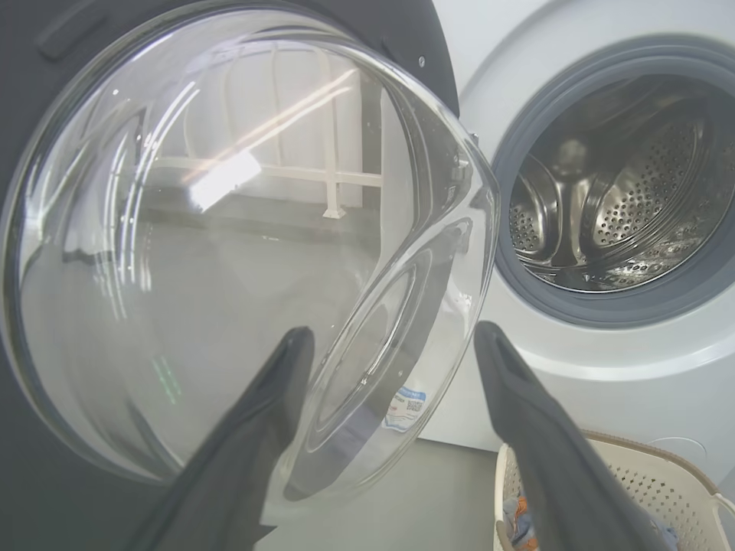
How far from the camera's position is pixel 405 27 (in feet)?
0.842

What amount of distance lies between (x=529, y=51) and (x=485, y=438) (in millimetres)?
549

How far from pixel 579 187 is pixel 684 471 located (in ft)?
1.584

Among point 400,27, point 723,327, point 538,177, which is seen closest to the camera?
point 400,27

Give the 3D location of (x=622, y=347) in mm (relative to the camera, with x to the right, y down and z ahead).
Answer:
(343, 99, 487)

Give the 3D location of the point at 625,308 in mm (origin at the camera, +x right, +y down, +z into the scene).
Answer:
(332, 43, 464)

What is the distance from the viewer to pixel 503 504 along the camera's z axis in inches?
16.96

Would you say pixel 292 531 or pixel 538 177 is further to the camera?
pixel 538 177

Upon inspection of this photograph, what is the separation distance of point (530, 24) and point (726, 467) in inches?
27.02

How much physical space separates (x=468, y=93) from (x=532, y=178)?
14.99 inches

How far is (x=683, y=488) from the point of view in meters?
0.472

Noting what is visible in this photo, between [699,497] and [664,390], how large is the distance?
0.464 ft

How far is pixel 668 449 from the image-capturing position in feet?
1.735

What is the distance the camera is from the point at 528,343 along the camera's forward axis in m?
0.515

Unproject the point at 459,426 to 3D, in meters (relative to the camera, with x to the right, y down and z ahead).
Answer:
(0.148, 0.245, 0.611)

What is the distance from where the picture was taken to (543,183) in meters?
0.704

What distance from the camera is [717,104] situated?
0.346 meters

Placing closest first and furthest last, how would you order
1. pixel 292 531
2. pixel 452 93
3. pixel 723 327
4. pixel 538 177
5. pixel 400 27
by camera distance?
pixel 400 27 < pixel 452 93 < pixel 723 327 < pixel 292 531 < pixel 538 177

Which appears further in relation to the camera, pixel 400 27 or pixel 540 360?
pixel 540 360

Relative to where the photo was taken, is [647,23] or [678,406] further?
[678,406]

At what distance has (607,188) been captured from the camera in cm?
66.1

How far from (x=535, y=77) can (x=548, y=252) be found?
18.69 inches

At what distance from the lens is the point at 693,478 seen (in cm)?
46.2
